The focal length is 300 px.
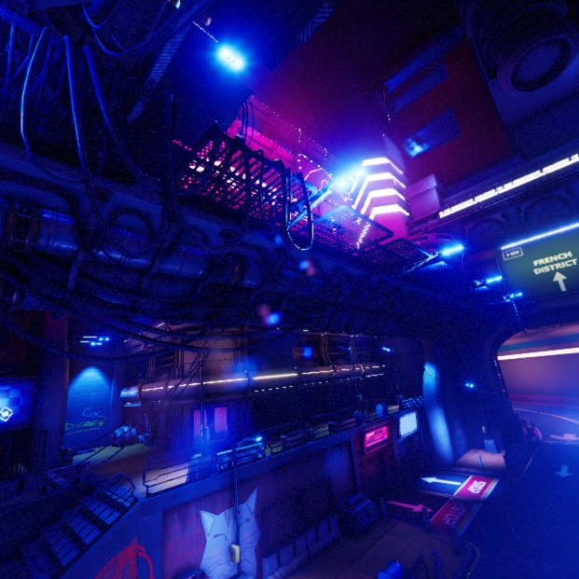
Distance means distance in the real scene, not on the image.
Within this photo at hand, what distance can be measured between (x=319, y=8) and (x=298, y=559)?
70.8 ft

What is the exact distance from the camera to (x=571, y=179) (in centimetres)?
2904

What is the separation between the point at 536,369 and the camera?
172 feet

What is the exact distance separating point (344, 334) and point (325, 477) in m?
16.5

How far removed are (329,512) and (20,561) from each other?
1341cm

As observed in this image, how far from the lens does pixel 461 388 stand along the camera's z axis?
30648mm

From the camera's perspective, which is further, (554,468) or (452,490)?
(554,468)

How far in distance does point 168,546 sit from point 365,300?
1236 centimetres

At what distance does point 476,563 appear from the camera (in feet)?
42.3

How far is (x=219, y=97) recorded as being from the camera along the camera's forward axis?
38.5 feet

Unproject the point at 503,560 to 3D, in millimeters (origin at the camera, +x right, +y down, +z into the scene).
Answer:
(9219, 11704, 12886)

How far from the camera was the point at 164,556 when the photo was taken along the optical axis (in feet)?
35.2

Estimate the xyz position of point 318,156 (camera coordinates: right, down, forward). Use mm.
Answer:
(3786, -17397, 38801)

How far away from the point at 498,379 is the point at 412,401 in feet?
33.1

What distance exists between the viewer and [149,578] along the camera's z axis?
10.0 meters

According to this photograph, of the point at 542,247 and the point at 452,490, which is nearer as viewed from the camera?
the point at 452,490

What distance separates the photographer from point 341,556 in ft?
46.4

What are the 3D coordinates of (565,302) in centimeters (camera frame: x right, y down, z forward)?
(2412, 113, 2595)

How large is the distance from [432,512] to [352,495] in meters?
4.85

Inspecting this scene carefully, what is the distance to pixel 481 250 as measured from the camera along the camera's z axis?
108 ft

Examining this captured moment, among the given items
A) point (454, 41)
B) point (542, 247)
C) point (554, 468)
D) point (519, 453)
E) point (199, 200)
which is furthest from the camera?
point (454, 41)

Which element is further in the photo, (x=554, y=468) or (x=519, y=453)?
(x=519, y=453)

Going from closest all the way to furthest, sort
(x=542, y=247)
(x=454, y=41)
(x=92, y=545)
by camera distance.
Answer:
1. (x=92, y=545)
2. (x=542, y=247)
3. (x=454, y=41)
